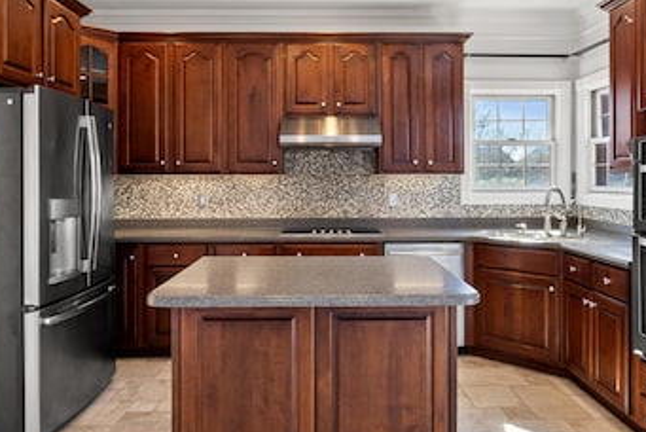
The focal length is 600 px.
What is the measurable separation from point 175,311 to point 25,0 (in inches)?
79.2

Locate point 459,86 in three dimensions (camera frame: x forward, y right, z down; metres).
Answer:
(4.73, 1.09, -1.05)

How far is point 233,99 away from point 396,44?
136 centimetres

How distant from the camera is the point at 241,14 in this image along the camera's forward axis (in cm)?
485

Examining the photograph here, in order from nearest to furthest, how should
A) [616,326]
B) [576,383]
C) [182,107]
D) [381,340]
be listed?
[381,340]
[616,326]
[576,383]
[182,107]

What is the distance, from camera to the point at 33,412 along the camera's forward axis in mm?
3141

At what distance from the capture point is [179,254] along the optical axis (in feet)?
14.8

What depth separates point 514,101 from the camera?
203 inches

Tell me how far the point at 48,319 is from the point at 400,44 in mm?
3156

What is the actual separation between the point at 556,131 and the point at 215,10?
10.0ft

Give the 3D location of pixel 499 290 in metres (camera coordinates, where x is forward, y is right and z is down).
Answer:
(4.39, 1.28, 0.53)

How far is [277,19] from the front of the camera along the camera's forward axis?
4874 millimetres

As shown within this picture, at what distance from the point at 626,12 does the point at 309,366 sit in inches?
108

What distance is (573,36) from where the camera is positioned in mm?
4985

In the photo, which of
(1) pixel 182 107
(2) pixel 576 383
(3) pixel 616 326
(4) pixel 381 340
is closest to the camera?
(4) pixel 381 340

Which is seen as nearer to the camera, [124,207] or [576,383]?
[576,383]

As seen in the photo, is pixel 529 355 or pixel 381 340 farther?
pixel 529 355

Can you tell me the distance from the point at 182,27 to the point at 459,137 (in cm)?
244

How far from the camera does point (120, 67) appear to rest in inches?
186

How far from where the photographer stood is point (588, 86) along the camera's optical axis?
15.9ft

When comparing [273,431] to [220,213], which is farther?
[220,213]

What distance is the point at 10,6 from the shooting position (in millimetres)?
3090

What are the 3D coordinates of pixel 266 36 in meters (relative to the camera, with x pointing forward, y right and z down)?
(4.67, -0.45, -1.42)
